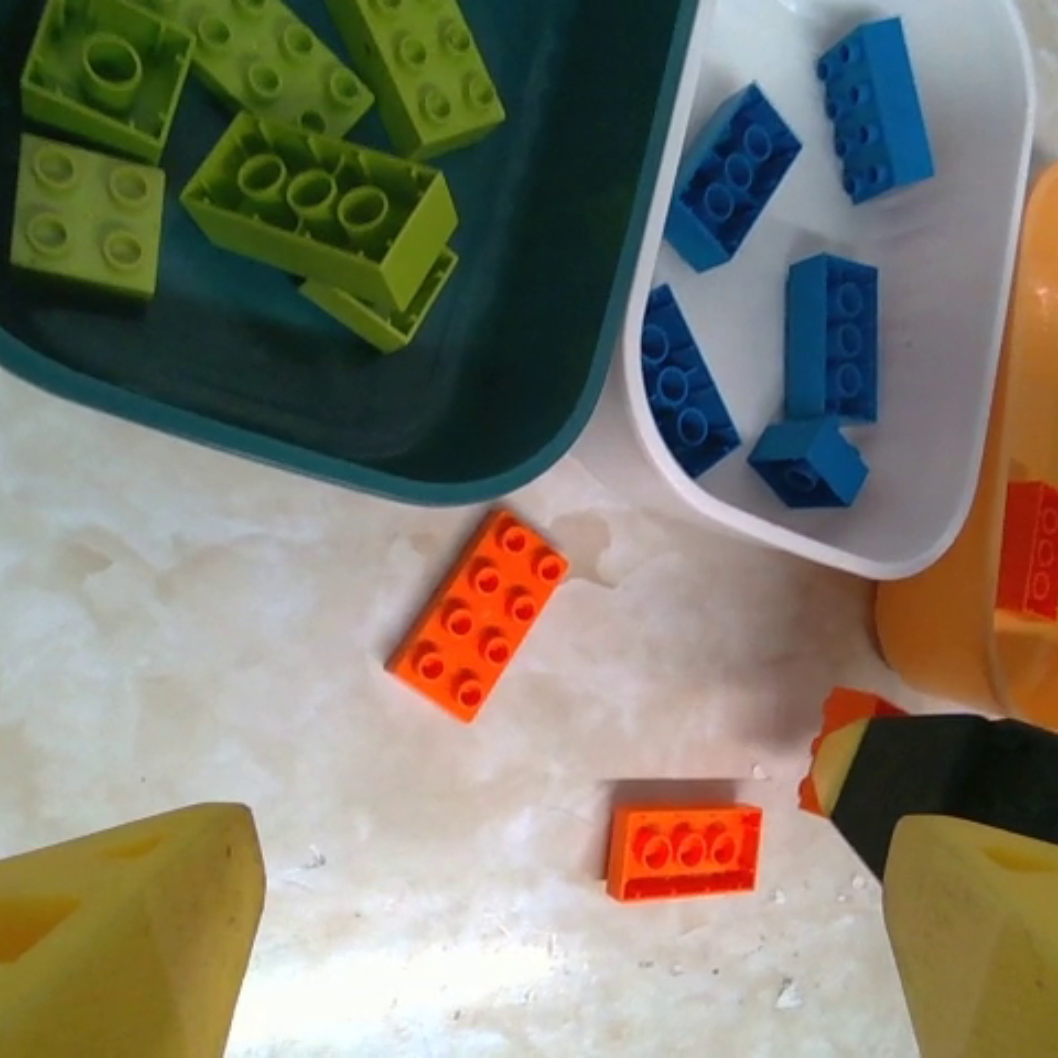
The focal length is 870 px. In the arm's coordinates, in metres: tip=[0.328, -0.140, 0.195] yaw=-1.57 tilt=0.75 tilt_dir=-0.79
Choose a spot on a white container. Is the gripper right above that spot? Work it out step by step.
White container: at (940, 241)
Where the gripper would land: (224, 677)
Gap right in the image ≈ 0.265 m
Gap up in the image ≈ 0.168 m
Image right, in the arm's axes = (cos(yaw), sin(yaw)) = (cos(-1.57), sin(-1.57)) = (0.001, -1.000)
Image up, in the arm's axes = (-sin(yaw), cos(yaw)) = (1.000, 0.001)
Move = gap right × image right + gap up × image up = 0.265 × (0.001, -1.000) + 0.168 × (1.000, 0.001) = (0.168, -0.265) m
Goal = tip + move = (0.328, -0.140) + (0.168, -0.265) = (0.496, -0.405) m
Distance to move = √(0.168² + (-0.265)²) = 0.314 m
Lined up (within 0.02 m)? 0.314 ≥ 0.02, so no
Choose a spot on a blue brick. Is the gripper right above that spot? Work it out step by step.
Blue brick: at (832, 292)
Where the gripper would land: (224, 677)
Gap right in the image ≈ 0.216 m
Gap up in the image ≈ 0.141 m
Image right, in the arm's axes = (cos(yaw), sin(yaw)) = (cos(-1.57), sin(-1.57)) = (0.001, -1.000)
Image up, in the arm's axes = (-sin(yaw), cos(yaw)) = (1.000, 0.001)
Move = gap right × image right + gap up × image up = 0.216 × (0.001, -1.000) + 0.141 × (1.000, 0.001) = (0.141, -0.216) m
Goal = tip + move = (0.328, -0.140) + (0.141, -0.216) = (0.469, -0.356) m
Distance to move = √(0.141² + (-0.216)²) = 0.258 m
Lined up (within 0.02 m)? 0.258 ≥ 0.02, so no
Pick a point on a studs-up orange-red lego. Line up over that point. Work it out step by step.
Studs-up orange-red lego: at (459, 649)
Where the gripper would land: (224, 677)
Gap right in the image ≈ 0.068 m
Gap up in the image ≈ 0.006 m
Image right, in the arm's axes = (cos(yaw), sin(yaw)) = (cos(-1.57), sin(-1.57)) = (0.001, -1.000)
Image up, in the arm's axes = (-sin(yaw), cos(yaw)) = (1.000, 0.001)
Move = gap right × image right + gap up × image up = 0.068 × (0.001, -1.000) + 0.006 × (1.000, 0.001) = (0.006, -0.068) m
Goal = tip + move = (0.328, -0.140) + (0.006, -0.068) = (0.334, -0.208) m
Distance to move = √(0.006² + (-0.068)²) = 0.068 m
Already lined up (within 0.02 m)? 0.068 ≥ 0.02, so no
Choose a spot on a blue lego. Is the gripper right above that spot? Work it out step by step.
Blue lego: at (865, 71)
Where the gripper would land: (224, 677)
Gap right in the image ≈ 0.230 m
Gap up in the image ≈ 0.233 m
Image right, in the arm's axes = (cos(yaw), sin(yaw)) = (cos(-1.57), sin(-1.57)) = (0.001, -1.000)
Image up, in the arm's axes = (-sin(yaw), cos(yaw)) = (1.000, 0.001)
Move = gap right × image right + gap up × image up = 0.230 × (0.001, -1.000) + 0.233 × (1.000, 0.001) = (0.233, -0.230) m
Goal = tip + move = (0.328, -0.140) + (0.233, -0.230) = (0.561, -0.370) m
Distance to move = √(0.233² + (-0.230)²) = 0.327 m
Lined up (within 0.02 m)? 0.327 ≥ 0.02, so no
